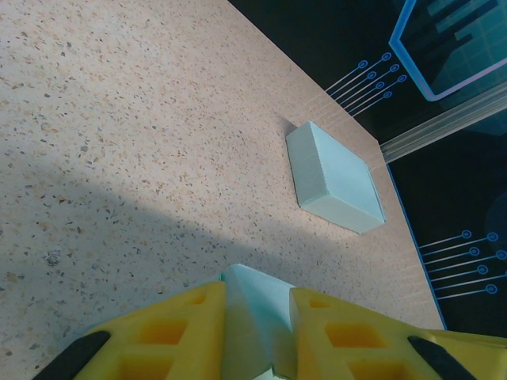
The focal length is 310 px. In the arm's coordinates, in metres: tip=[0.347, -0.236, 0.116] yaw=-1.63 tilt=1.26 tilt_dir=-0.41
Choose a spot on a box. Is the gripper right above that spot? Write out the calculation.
Box: at (257, 324)
Going straight down, the gripper lands at: (243, 306)
Error right in the image ≈ 0.003 m
Error up in the image ≈ -0.006 m
Image right, in the arm's axes = (cos(yaw), sin(yaw)) = (cos(-1.63), sin(-1.63)) = (-0.059, -0.998)
Image up, in the arm's axes = (-sin(yaw), cos(yaw)) = (0.998, -0.059)
Move = error right × image right + error up × image up = 0.003 × (-0.059, -0.998) + (-0.006) × (0.998, -0.059) = (-0.006, -0.003) m
New position = tip + move = (0.347, -0.236) + (-0.006, -0.003) = (0.341, -0.239) m
Length of the move = √((-0.006)² + (-0.003)²) = 0.007 m
Lined up (within 0.02 m)? 0.007 < 0.02, so yes
